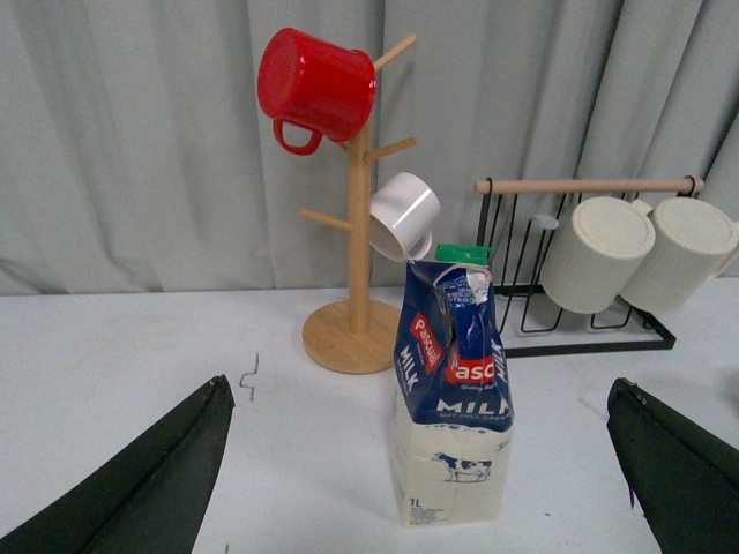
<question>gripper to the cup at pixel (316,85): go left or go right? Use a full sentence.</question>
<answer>In the photo, the cup at pixel (316,85) is found to the left of the gripper.</answer>
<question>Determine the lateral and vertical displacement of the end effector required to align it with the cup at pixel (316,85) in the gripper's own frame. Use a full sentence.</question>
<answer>To center the cup at pixel (316,85) on the tool axis, the gripper moves 4.7 centimetres left and 2.7 centimetres up.</answer>
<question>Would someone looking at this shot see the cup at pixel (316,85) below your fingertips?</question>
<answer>No.</answer>
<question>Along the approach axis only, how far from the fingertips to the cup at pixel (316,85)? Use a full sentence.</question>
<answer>The remaining forward travel before the fingers are even with the cup at pixel (316,85) is 28.4 centimetres.</answer>
